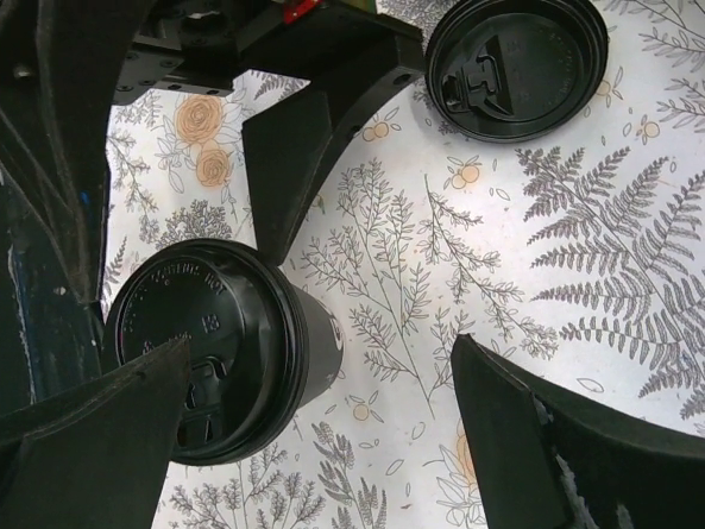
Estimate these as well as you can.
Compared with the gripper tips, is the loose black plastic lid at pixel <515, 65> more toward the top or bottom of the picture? top
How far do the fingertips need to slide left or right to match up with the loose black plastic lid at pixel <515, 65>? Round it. right: 11 cm
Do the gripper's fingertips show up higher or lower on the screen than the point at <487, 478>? higher
